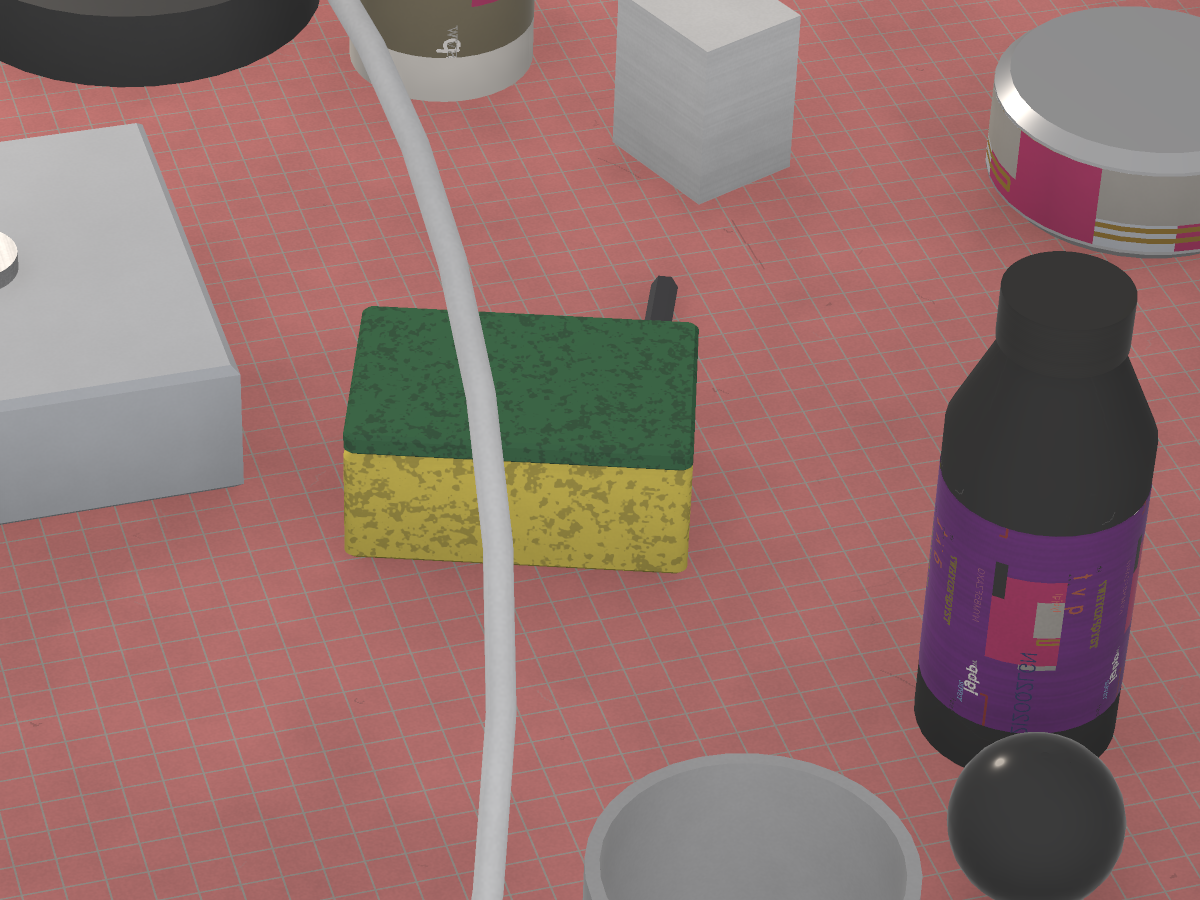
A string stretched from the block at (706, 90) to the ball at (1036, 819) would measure 29.4 cm.
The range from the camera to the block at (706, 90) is 106.6 cm.
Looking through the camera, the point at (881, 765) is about 90.6 cm away.
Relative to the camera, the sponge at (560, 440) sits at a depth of 93.6 cm.
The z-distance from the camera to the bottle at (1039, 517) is 85.5 cm.
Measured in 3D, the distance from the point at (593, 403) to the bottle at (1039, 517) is 13.9 cm.
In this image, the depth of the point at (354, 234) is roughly 107.2 cm.
